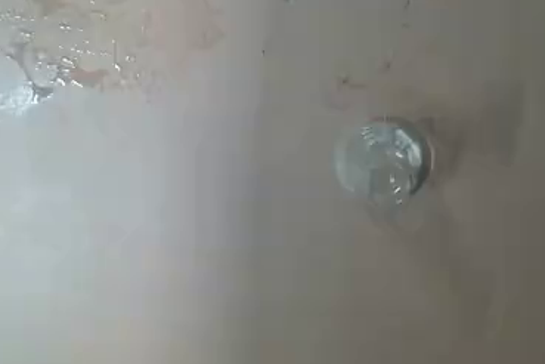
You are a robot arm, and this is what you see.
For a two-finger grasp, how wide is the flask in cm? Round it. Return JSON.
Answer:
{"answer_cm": 10}
